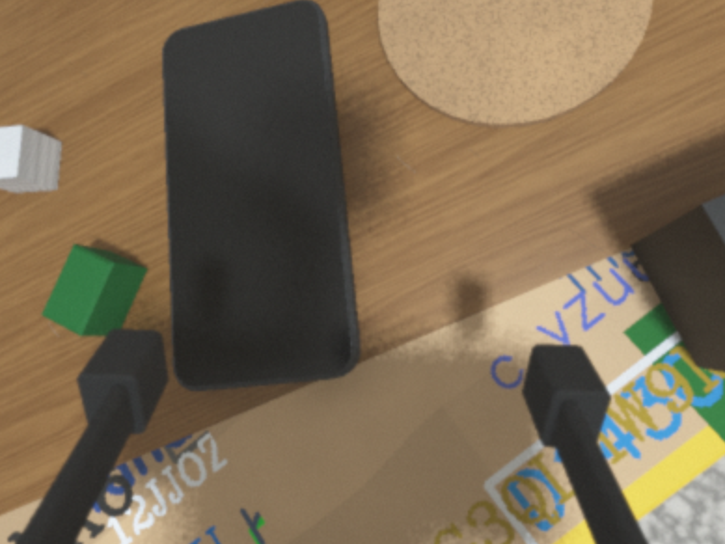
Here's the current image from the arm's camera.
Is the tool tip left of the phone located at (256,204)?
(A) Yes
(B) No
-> B
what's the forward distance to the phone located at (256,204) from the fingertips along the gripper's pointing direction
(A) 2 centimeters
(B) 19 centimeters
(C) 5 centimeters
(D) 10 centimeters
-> D
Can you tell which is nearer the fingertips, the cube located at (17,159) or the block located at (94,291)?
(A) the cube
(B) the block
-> B
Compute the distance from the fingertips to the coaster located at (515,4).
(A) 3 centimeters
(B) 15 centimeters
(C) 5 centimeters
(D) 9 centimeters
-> B
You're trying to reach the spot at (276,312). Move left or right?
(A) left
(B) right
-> A
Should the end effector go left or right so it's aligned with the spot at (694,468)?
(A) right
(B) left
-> A
